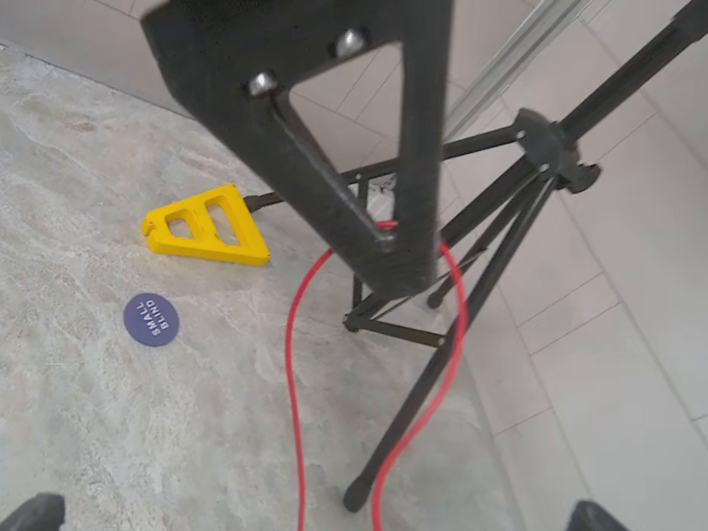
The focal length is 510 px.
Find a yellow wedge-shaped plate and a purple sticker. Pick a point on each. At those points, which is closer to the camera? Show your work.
Yellow wedge-shaped plate: pixel (203, 245), depth ~ 52.8 cm
Purple sticker: pixel (153, 324), depth ~ 45.8 cm
Compare the depths: 45.8 < 52.8
Closer: purple sticker
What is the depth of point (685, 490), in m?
0.468
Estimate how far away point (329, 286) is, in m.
0.623
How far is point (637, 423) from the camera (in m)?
0.515
